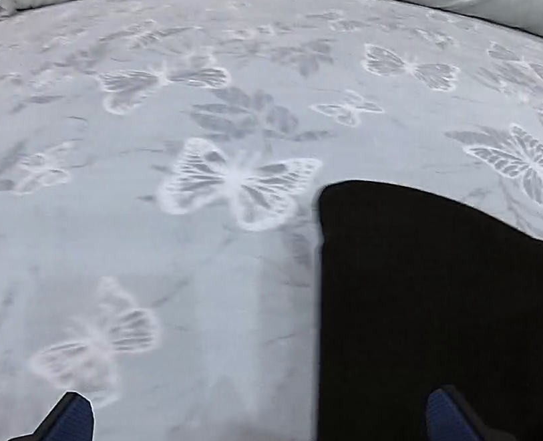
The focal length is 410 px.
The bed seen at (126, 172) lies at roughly 30.6 cm from the camera.
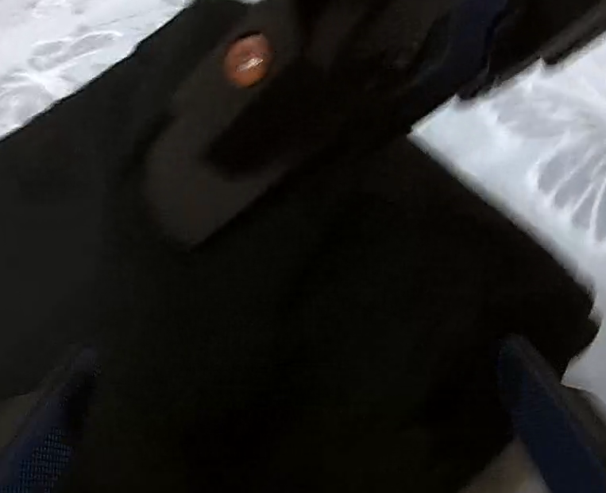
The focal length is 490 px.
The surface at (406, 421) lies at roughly 11.8 cm from the camera.
